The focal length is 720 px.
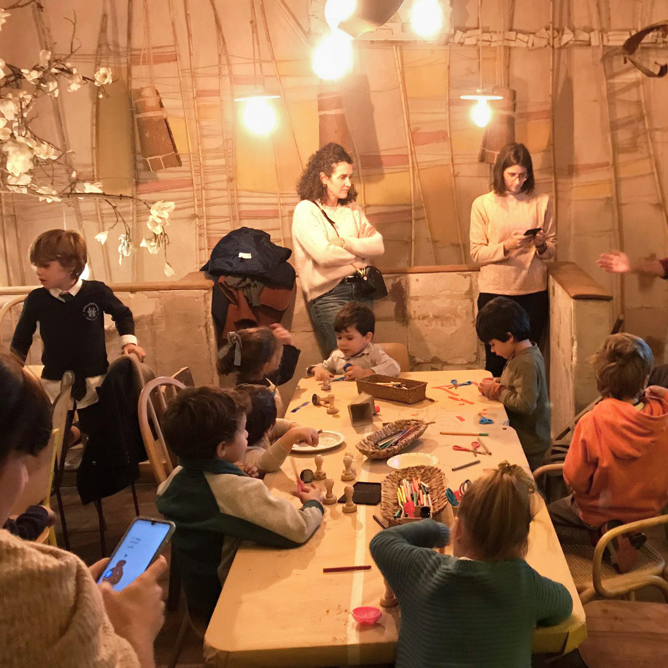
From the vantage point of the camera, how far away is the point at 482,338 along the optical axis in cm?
306

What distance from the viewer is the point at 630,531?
2143mm

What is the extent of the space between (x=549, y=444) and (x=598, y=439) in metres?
0.79

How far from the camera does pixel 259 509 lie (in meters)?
1.82

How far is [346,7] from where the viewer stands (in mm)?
2266

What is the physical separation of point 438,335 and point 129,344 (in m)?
2.04

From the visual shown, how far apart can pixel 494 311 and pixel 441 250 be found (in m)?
2.79

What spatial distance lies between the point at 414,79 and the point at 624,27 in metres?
1.58

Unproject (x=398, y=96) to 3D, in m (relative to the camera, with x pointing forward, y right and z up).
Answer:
(5.58, 0.49, 1.83)

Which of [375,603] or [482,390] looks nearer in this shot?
[375,603]

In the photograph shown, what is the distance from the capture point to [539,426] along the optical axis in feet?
9.79

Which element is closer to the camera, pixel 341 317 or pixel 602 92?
pixel 341 317

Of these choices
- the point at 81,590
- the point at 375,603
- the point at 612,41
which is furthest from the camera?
the point at 612,41

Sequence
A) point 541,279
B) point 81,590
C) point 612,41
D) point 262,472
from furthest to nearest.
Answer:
point 612,41 > point 541,279 > point 262,472 > point 81,590

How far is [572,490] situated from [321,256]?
2.13m

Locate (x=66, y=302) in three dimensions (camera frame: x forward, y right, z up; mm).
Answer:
(3338, -1231, 145)

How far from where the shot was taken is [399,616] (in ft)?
5.09

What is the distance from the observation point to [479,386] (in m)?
3.04

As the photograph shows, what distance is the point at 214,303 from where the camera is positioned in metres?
4.36

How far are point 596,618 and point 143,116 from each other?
14.9 ft

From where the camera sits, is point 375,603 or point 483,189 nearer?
point 375,603

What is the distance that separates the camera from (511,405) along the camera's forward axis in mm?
2900

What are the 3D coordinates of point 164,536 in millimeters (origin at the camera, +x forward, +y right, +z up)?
(1602, -375, -447)
